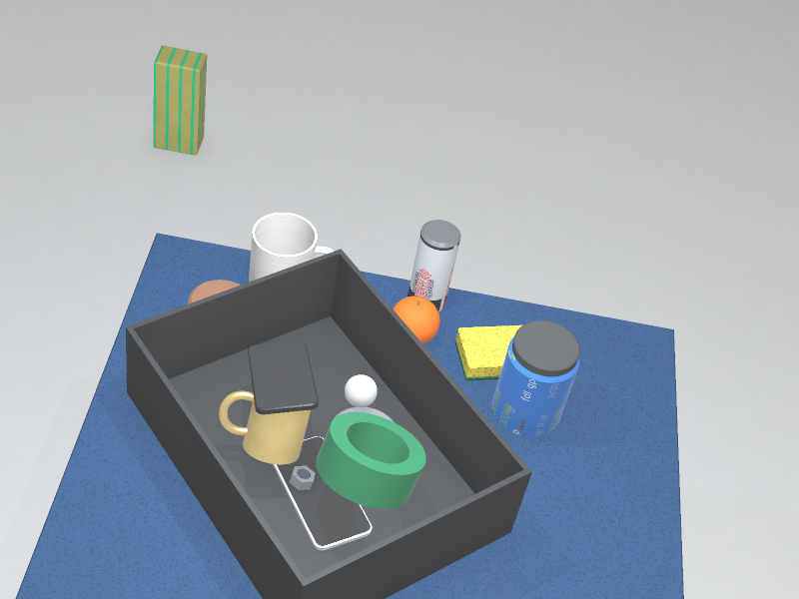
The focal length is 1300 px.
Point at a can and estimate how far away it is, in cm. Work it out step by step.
Location: (434, 262)
Opposite edges: (425, 297), (444, 220)
Span in the image = sqrt((444 - 425)**2 + (297 - 220)**2) = 79 px
True span ~ 10.9 cm
Depth = focal length * true span / span in the image = 1300 * 10.9 / 79 = 179.4 cm
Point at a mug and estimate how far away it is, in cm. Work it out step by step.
Location: (268, 431)
Opposite edges: (219, 415), (302, 441)
Span in the image = sqrt((302 - 219)**2 + (441 - 415)**2) = 87 px
True span ~ 10.1 cm
Depth = focal length * true span / span in the image = 1300 * 10.1 / 87 = 150.9 cm
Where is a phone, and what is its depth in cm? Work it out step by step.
Location: (282, 377)
Opposite edges: (252, 381), (311, 373)
Span in the image = sqrt((311 - 252)**2 + (381 - 373)**2) = 60 px
True span ~ 6.9 cm
Depth = focal length * true span / span in the image = 1300 * 6.9 / 60 = 149.5 cm
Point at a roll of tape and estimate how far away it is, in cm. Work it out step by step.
Location: (365, 471)
Opposite edges: (323, 439), (416, 481)
Span in the image = sqrt((416 - 323)**2 + (481 - 439)**2) = 102 px
True span ~ 11.3 cm
Depth = focal length * true span / span in the image = 1300 * 11.3 / 102 = 144.0 cm
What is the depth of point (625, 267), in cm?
303.1
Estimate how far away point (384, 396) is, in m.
1.66
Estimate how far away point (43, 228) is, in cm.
285.6
